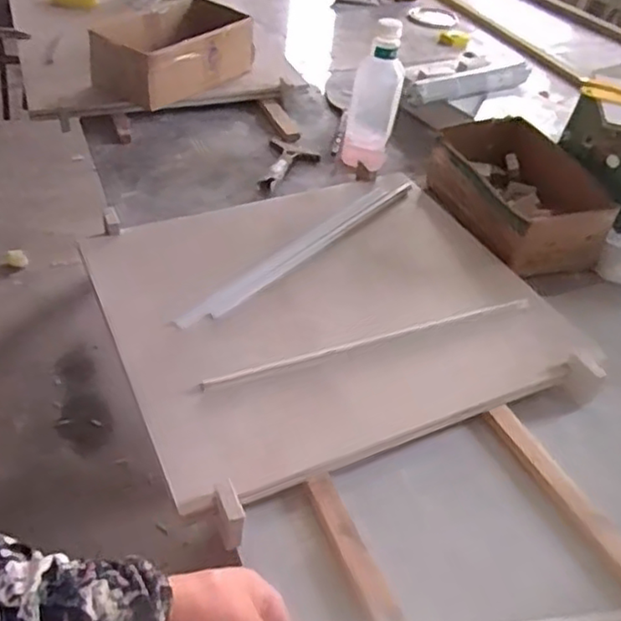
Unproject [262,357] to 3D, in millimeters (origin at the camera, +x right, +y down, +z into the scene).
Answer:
(-55, 51, 725)

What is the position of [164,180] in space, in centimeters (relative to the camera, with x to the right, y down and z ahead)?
(-23.9, -21.3, 103.1)

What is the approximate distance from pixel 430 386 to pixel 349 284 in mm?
174

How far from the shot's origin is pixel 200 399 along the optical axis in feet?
2.240

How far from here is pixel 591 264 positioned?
962 millimetres

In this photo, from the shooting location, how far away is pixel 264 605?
20.99 inches

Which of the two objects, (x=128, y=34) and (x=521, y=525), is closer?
(x=521, y=525)

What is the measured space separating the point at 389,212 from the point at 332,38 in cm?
109.3

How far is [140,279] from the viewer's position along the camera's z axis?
0.801 meters

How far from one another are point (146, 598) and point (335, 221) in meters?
0.596

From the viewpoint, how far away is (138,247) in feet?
2.795

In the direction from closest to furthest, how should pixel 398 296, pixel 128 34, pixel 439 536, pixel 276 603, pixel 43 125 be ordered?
pixel 276 603 < pixel 439 536 < pixel 398 296 < pixel 128 34 < pixel 43 125

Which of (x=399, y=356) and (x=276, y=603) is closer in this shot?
(x=276, y=603)

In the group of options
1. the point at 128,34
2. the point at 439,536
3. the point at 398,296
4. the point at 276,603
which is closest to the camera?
the point at 276,603

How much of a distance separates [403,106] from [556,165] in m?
0.297

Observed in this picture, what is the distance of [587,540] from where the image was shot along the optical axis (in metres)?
0.659

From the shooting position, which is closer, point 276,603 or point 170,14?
point 276,603

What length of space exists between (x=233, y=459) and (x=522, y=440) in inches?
12.23

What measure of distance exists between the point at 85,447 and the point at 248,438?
3.622ft

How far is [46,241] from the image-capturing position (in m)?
2.072

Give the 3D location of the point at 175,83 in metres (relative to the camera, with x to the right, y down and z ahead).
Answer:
(-0.239, -0.402, 1.101)

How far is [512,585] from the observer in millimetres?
623

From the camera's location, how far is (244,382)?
0.707 metres
